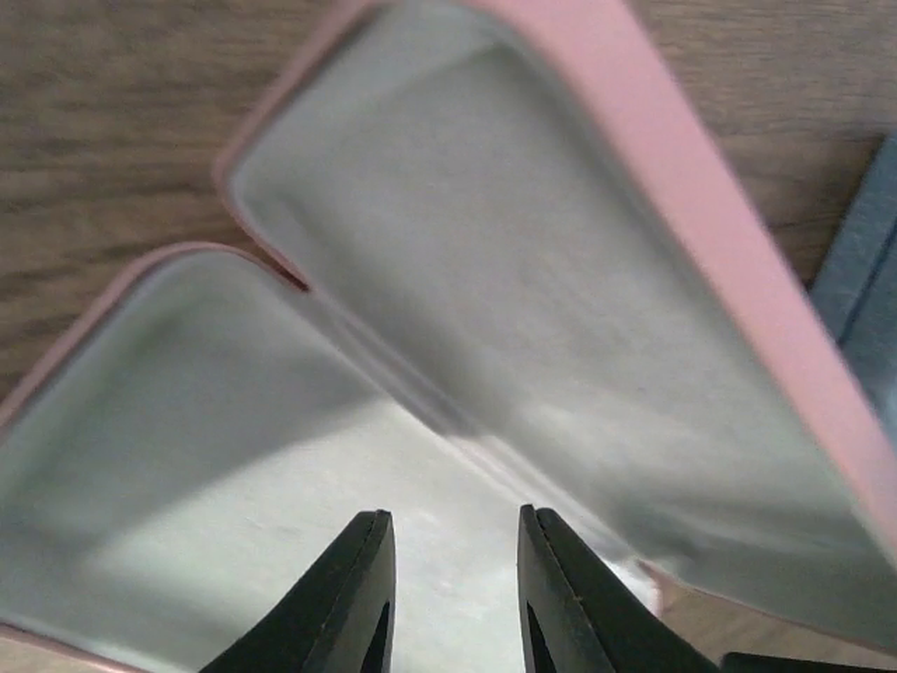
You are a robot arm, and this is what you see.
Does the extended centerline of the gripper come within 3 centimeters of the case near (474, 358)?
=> Yes
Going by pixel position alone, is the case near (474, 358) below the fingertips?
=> No
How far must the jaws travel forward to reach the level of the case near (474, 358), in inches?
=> 1.5
